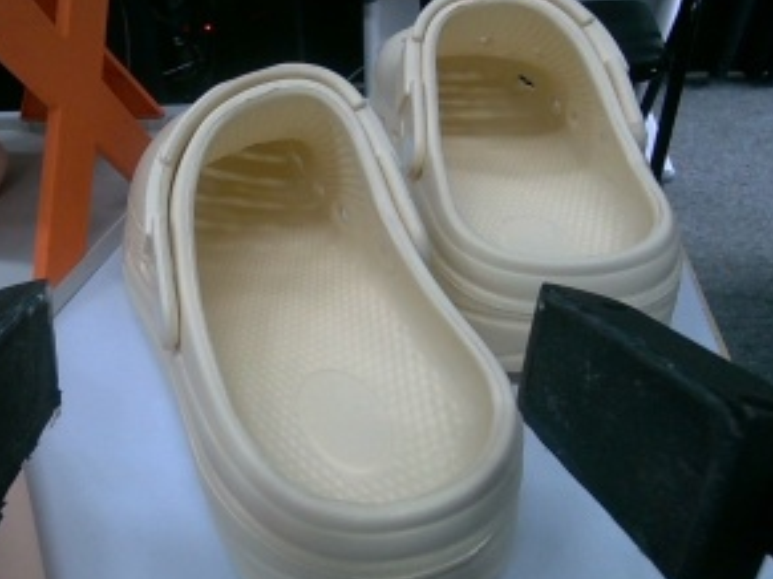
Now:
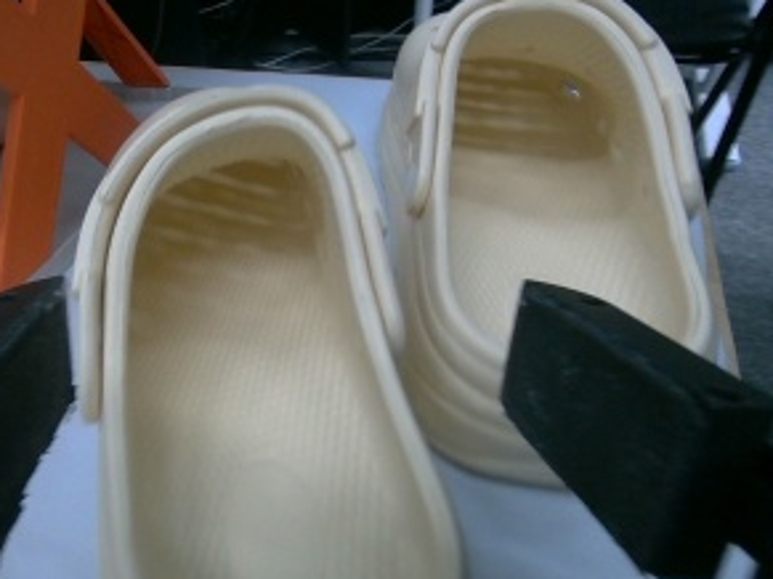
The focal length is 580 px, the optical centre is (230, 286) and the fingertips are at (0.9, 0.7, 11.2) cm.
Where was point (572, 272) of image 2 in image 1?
[553, 209]
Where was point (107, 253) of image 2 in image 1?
[170, 206]
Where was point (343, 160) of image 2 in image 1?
[359, 118]
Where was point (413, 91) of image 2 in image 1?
[398, 79]
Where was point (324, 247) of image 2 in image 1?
[341, 208]
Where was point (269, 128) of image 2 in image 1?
[295, 96]
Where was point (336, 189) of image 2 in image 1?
[356, 141]
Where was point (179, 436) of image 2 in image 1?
[242, 362]
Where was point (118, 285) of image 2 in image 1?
[185, 227]
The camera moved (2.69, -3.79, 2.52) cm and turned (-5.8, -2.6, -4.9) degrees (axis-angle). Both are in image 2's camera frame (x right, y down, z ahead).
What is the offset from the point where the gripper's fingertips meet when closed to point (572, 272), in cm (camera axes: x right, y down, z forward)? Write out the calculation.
Match in image 1: (553, 209)
Lens distortion: small
With the camera's turn undone = (553, 209) rotated by (5.8, 2.6, 4.9) degrees = (602, 176)
Disparity in y = 176 - 272 = -96 px
Pixels from centre = 176 - 286 = -110 px
Depth = (focal length * move down - pixels from centre * move ahead) / disparity = (580 * (-3.79) - (-110) * 2.52) / (-96) = (-2198.2 - (-277.2)) / (-96) = -1921 / (-96) = 20.0 cm
Right of the camera = (x - centre x) * depth / focal length = (572 - 230) * 20.0 / 580 = 11.8 cm
Down from the camera = (y - centre y) * depth / focal length = (272 - 286) * 20.0 / 580 = -0.5 cm
Offset = (right, down, depth) - fingertips = (11.8, -0.5, 20.0) - (0.9, 0.7, 11.2) = (10.9, -1.2, 8.8) cm
Between the fingers? no
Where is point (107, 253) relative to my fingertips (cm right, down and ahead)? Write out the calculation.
Match in image 1: (170, 206)
Lens distortion: small
With the camera's turn undone = (170, 206) rotated by (5.8, 2.6, 4.9) degrees = (205, 142)
Disparity in y = 142 - 253 = -111 px
Pixels from centre = 142 - 286 = -144 px
Depth = (focal length * move down - pixels from centre * move ahead) / disparity = (580 * (-3.79) - (-144) * 2.52) / (-111) = (-2198.2 - (-362.88)) / (-111) = -1835.32 / (-111) = 16.5 cm
Right of the camera = (x - centre x) * depth / focal length = (107 - 230) * 16.5 / 580 = -3.5 cm
Down from the camera = (y - centre y) * depth / focal length = (253 - 286) * 16.5 / 580 = -0.9 cm
Offset = (right, down, depth) - fingertips = (-3.5, -0.9, 16.5) - (0.9, 0.7, 11.2) = (-4.4, -1.6, 5.3) cm
Between the fingers? no
